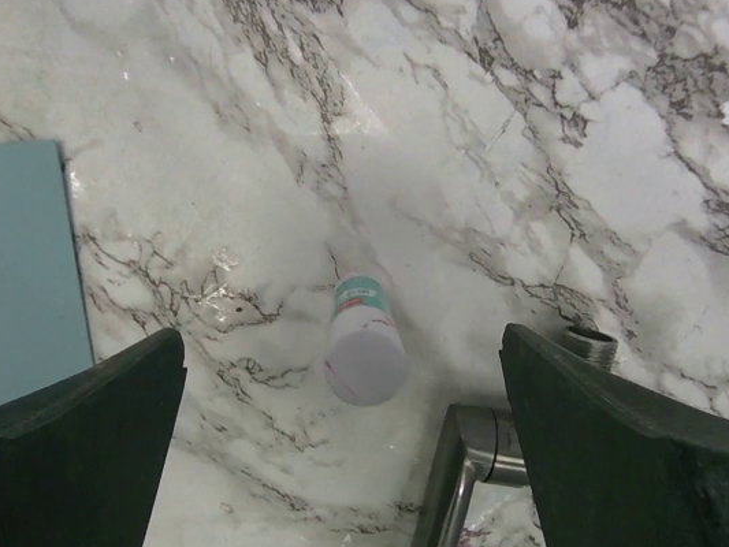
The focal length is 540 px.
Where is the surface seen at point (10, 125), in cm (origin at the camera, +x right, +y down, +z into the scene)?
(-12.8, -5.4, 19.1)

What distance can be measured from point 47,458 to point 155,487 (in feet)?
0.16

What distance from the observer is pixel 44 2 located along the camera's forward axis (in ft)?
0.60

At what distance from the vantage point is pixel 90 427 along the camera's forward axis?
98mm

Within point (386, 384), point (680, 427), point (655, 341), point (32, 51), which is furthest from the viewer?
point (655, 341)

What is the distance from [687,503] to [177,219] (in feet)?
0.59

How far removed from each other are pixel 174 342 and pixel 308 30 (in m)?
0.12

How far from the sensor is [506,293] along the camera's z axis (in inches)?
8.19

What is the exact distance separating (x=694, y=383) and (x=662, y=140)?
0.10 meters

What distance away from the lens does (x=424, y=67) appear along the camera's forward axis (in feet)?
0.63

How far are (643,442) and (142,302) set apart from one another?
0.18 meters

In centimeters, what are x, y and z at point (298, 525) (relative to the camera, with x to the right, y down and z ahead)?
(-2.7, 10.6, 22.4)

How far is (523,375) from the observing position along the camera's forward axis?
0.13 m

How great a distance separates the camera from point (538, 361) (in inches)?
4.68

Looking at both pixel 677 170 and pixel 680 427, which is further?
pixel 677 170

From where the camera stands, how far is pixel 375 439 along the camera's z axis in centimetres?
21.8

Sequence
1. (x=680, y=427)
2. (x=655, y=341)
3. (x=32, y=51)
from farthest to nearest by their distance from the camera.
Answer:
(x=655, y=341)
(x=32, y=51)
(x=680, y=427)

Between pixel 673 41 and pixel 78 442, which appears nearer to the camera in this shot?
pixel 78 442

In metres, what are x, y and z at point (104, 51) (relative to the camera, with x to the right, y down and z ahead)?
(-0.092, -0.079, 0.188)

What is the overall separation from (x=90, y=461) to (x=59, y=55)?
0.15m

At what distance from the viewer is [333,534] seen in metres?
0.23

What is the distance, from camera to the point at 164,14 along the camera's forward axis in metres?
0.19

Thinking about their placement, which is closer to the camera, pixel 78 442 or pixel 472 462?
pixel 78 442
